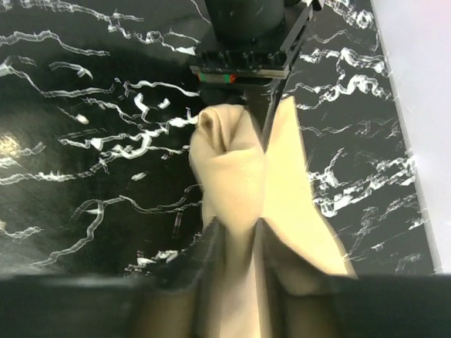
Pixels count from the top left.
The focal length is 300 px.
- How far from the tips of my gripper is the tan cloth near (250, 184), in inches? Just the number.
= 1.0
